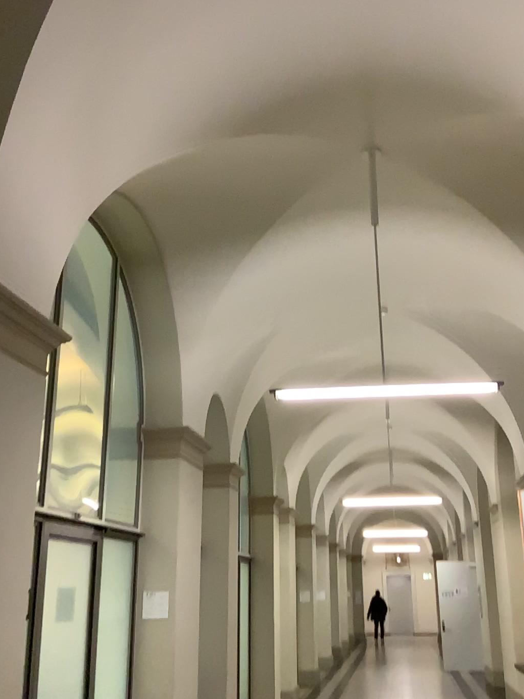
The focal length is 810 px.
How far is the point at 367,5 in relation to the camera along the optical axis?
4278 millimetres

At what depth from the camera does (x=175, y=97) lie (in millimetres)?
4529

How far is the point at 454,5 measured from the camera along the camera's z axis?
414 centimetres

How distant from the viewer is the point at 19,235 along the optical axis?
3.90m

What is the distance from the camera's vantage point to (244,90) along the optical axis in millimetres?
4798

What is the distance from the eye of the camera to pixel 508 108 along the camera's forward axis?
4.81 meters

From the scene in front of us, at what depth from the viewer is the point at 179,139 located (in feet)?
16.3

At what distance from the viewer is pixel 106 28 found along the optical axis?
12.5 feet

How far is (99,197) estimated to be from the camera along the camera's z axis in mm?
4692
